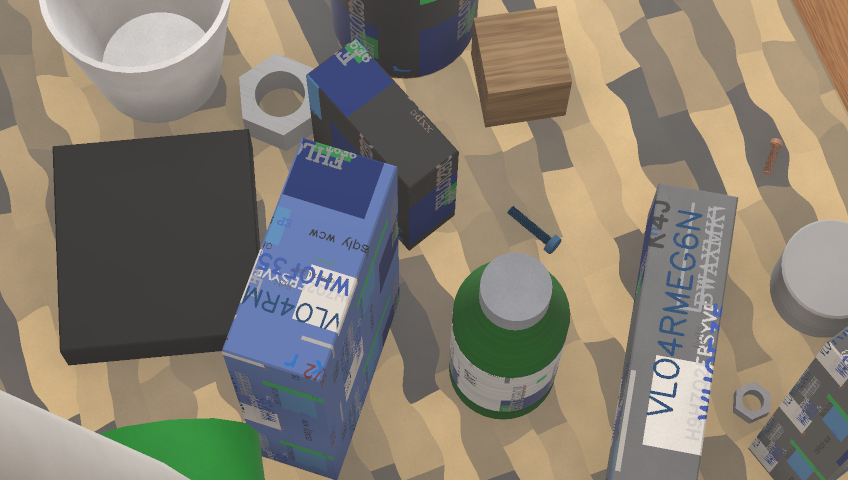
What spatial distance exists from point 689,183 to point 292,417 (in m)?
0.257

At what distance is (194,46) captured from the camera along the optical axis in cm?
84.5

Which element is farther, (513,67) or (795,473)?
(513,67)

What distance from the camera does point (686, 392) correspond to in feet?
2.748

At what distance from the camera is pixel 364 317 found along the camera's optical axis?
2.555 feet

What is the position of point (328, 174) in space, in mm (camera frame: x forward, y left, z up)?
(732, 38, 26)

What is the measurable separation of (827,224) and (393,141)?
212 mm

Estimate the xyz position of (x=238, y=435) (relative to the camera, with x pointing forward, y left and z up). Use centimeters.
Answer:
(73.9, 7.4, -7.8)

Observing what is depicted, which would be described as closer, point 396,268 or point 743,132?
point 396,268

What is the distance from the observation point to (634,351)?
0.844 meters

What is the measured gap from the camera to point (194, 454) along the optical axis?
2.367 ft

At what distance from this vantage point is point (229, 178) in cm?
89.2

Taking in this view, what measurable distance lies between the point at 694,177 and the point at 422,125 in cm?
15.9

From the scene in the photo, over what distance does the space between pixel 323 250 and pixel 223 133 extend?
195 millimetres

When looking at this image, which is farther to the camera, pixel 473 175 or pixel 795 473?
pixel 473 175

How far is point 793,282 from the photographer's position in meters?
0.867

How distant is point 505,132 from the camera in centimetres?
92.8
